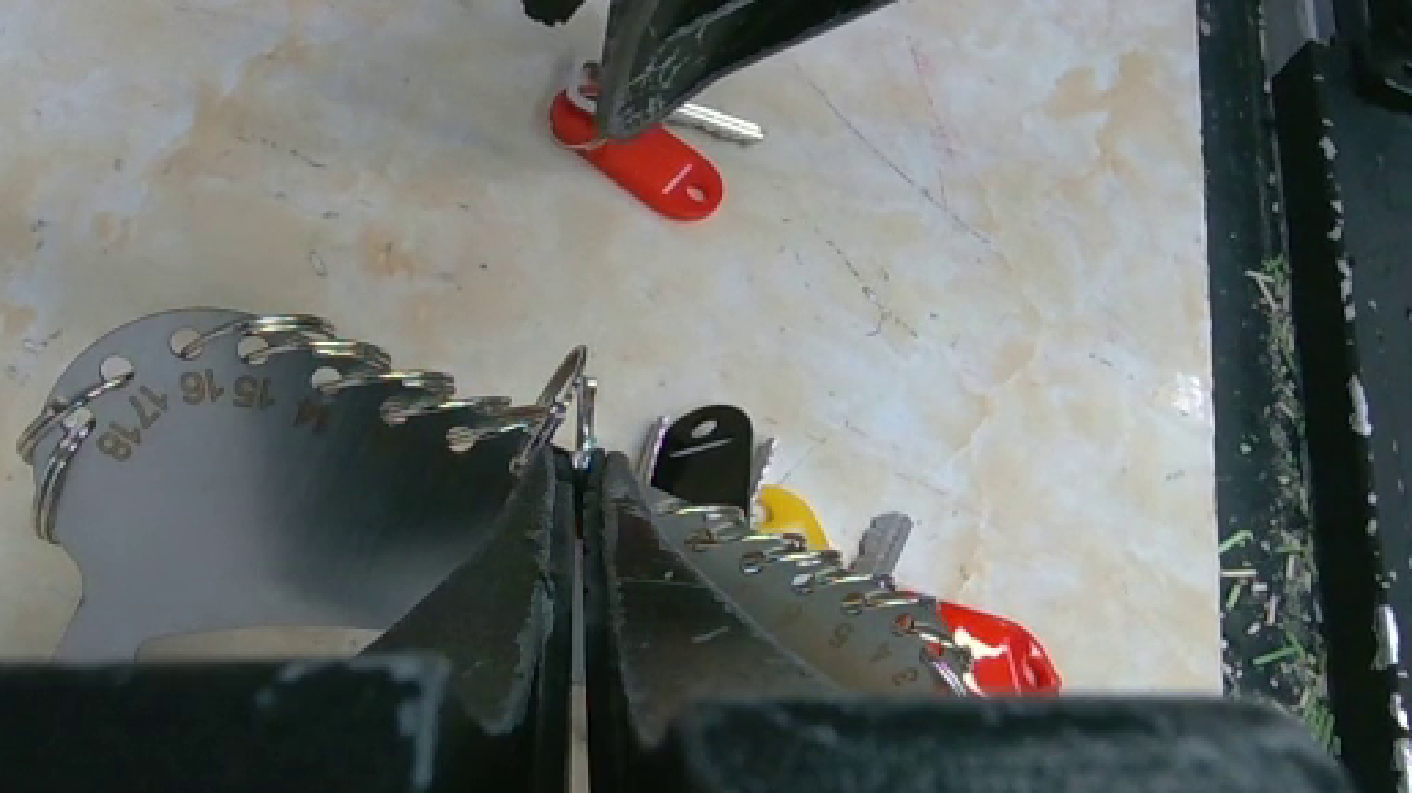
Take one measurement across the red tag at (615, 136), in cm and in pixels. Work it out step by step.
Physical span ≈ 4.8 cm
Edges: (559, 96), (715, 208)
Apparent span = sqrt((715 - 559)^2 + (208 - 96)^2) = 192 px
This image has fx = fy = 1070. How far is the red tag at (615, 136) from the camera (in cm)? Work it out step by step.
Distance from the camera = focal length * physical span / apparent span = 1070 * 4.8 / 192 = 26.8 cm
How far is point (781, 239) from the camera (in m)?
0.27
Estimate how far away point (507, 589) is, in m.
0.10
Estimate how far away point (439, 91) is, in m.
0.26
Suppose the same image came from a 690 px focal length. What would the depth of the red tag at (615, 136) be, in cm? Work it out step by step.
Distance from the camera = focal length * physical span / apparent span = 690 * 4.8 / 192 = 17.2 cm
